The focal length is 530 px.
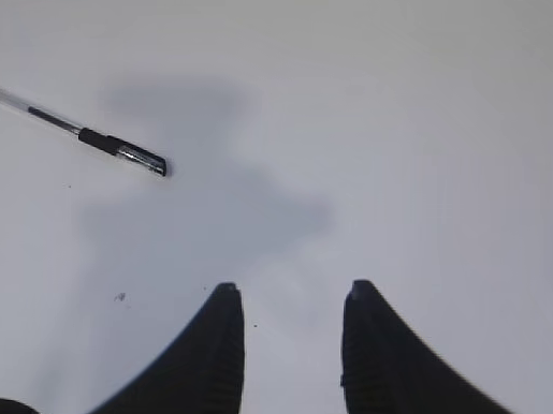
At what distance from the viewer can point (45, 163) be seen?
0.389 m

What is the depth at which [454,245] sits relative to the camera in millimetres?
389

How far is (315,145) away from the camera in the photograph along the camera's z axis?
1.317ft

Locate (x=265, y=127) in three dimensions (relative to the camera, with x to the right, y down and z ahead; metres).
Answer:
(-0.008, -0.062, 0.403)

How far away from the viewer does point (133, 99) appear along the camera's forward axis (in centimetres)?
40.3

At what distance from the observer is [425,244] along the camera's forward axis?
1.275ft

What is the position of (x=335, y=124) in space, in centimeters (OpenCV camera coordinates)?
(4.6, -6.4, 40.6)

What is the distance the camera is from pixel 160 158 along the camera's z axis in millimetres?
387

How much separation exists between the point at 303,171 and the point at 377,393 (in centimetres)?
31.7

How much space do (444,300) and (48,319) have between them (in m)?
0.274

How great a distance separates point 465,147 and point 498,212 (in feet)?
0.184

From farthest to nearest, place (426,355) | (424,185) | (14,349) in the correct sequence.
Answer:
(424,185)
(14,349)
(426,355)

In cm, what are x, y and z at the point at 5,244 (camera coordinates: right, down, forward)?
(-18.7, 2.5, 37.6)

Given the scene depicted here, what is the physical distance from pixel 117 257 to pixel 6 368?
0.319 ft

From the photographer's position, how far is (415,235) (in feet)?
1.278

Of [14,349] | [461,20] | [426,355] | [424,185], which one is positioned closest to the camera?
[426,355]

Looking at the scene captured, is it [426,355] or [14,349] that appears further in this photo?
[14,349]

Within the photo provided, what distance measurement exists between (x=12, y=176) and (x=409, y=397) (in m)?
0.378

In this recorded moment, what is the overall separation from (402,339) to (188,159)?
32.2 cm

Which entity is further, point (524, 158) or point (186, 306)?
point (524, 158)

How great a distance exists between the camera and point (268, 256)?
382mm

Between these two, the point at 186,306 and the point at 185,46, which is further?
the point at 185,46

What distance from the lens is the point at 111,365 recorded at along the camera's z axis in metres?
0.362
